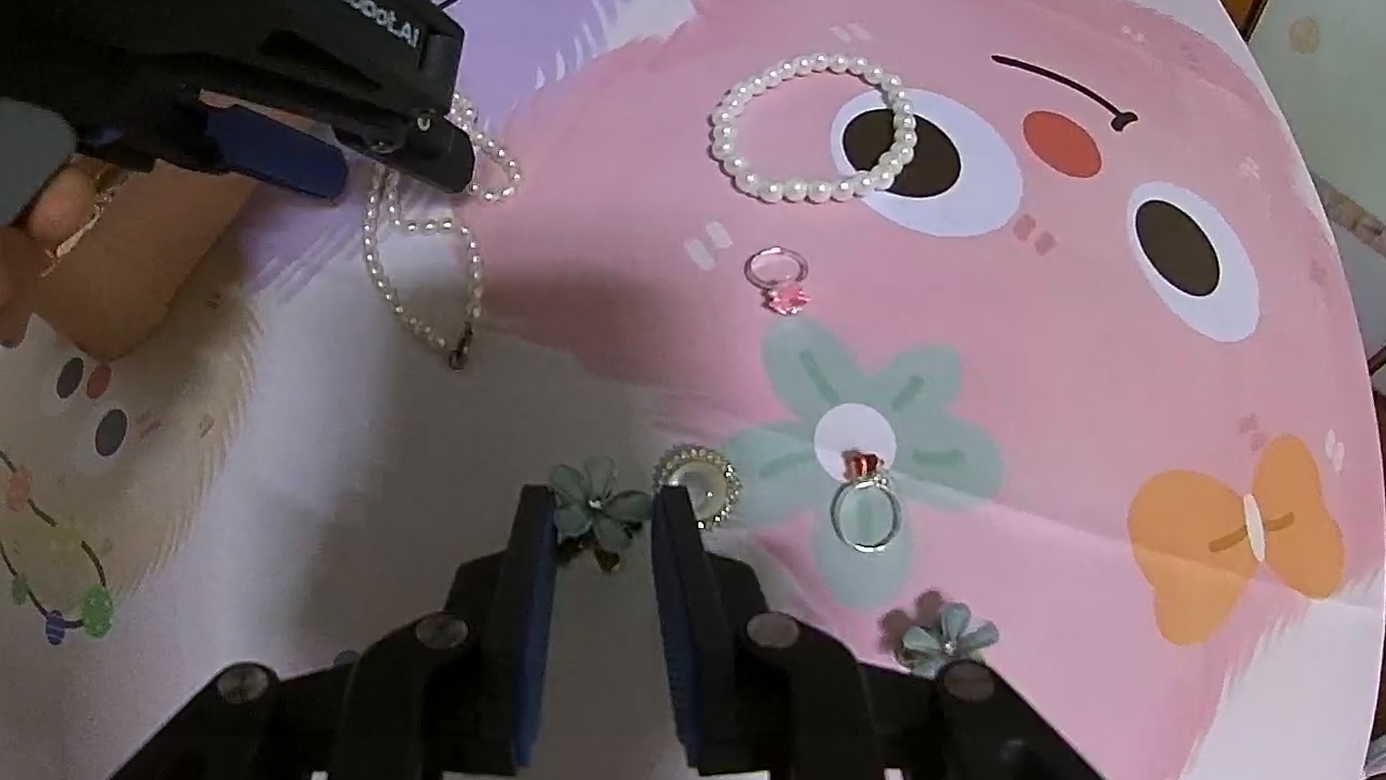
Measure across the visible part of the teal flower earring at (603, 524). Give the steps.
Physical span ≈ 2.7 cm
Edge pixels: (596, 461), (609, 572)
Apparent span = sqrt((609 - 596)^2 + (572 - 461)^2) = 112 px
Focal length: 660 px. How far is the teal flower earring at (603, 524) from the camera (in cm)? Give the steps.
Distance = focal length * physical span / apparent span = 660 * 2.7 / 112 = 15.9 cm
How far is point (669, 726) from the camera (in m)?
0.124
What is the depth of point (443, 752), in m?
0.065
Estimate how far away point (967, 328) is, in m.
0.162
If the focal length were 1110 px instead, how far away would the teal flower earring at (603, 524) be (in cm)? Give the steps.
Distance = focal length * physical span / apparent span = 1110 * 2.7 / 112 = 26.8 cm
